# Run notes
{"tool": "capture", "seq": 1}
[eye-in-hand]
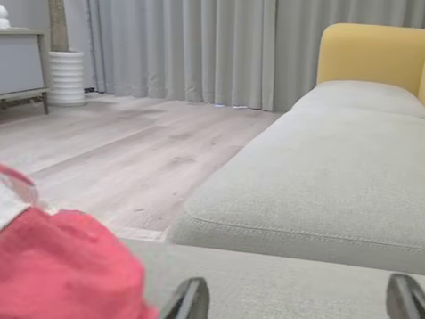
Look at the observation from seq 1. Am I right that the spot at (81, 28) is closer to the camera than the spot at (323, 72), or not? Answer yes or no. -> No
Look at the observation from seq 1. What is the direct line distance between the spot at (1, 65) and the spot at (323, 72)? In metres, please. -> 1.85 meters
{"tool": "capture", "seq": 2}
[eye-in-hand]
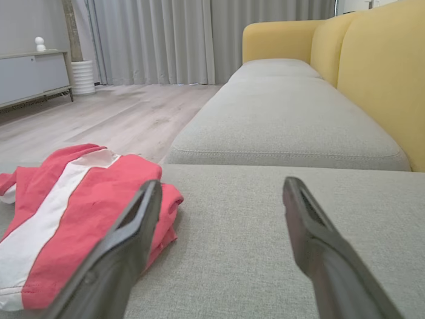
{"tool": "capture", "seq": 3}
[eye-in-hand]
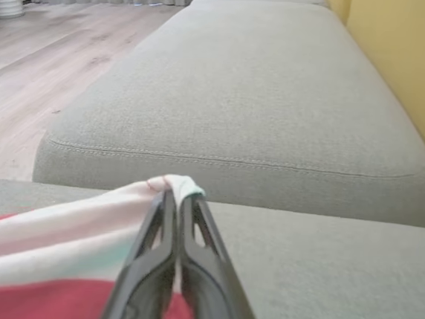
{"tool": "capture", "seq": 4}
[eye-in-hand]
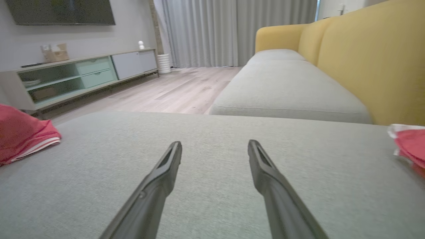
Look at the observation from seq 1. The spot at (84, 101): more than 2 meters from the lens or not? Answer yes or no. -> Yes
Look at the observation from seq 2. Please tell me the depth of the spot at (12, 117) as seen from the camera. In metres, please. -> 2.54 meters
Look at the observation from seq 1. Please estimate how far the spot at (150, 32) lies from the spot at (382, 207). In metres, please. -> 3.63 meters
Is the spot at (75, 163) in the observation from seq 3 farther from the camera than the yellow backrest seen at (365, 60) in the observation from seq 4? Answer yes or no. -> No
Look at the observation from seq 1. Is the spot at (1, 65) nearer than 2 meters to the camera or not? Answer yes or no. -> No
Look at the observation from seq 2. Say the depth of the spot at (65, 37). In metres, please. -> 3.43 meters
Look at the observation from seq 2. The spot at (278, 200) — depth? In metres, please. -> 0.37 meters
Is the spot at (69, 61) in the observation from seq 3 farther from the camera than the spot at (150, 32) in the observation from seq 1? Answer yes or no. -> No
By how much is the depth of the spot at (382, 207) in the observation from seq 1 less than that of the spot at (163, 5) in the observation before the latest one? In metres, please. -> 2.79 meters
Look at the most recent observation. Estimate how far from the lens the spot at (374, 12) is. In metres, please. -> 0.62 meters
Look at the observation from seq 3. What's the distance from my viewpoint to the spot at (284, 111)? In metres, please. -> 0.54 meters
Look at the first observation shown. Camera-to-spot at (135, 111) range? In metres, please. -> 3.41 meters
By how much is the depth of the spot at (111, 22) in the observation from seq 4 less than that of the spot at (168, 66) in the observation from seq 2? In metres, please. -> 1.52 meters
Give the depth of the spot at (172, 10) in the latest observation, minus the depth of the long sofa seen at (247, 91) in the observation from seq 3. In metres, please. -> 2.83 meters
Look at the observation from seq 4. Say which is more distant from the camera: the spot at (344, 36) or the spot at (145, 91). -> The spot at (145, 91)
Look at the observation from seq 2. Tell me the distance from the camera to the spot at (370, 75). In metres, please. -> 1.02 meters
